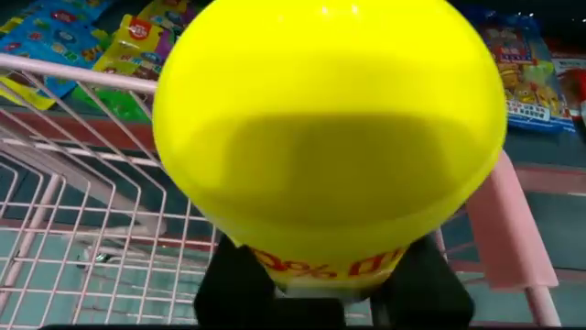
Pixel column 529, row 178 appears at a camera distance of 16.2 in.
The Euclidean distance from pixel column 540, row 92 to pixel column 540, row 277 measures 16.8 in.
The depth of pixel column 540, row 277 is 5.0 in.
